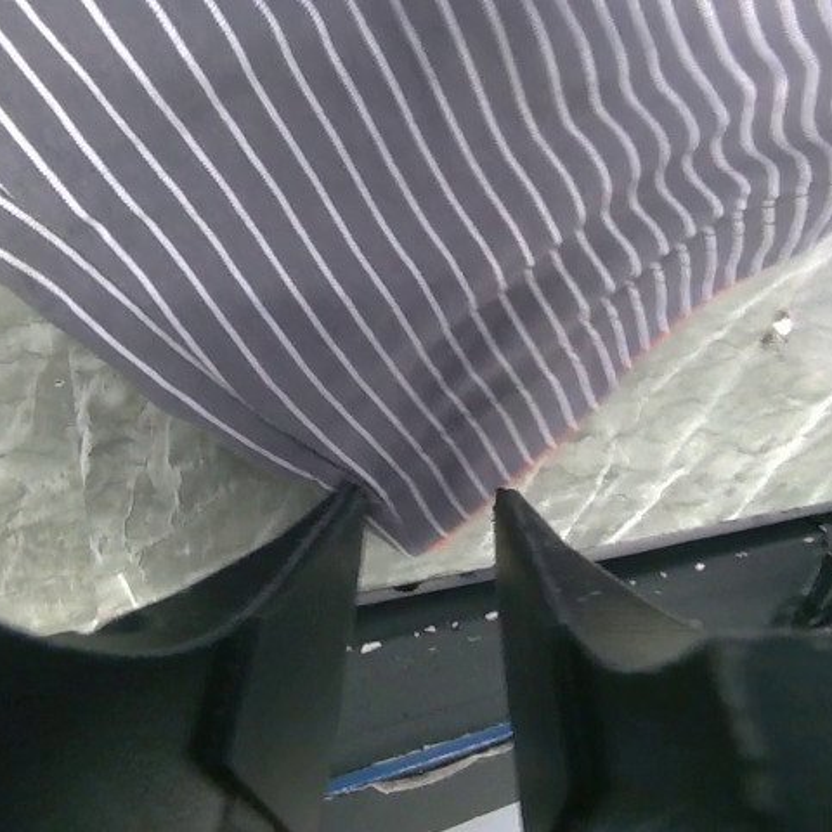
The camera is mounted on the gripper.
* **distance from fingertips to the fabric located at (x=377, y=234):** 5.9 cm
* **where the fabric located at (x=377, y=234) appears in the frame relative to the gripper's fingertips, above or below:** above
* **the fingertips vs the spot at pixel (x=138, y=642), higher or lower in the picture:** higher
